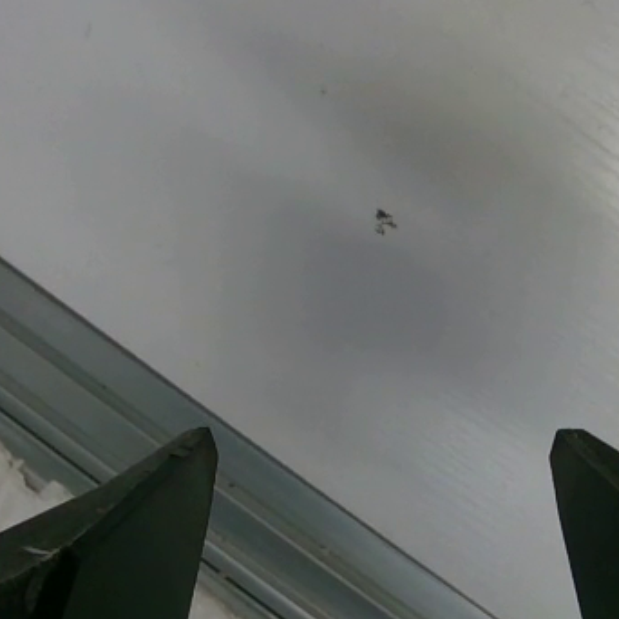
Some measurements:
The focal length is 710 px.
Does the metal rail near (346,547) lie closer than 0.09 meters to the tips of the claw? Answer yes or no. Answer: no
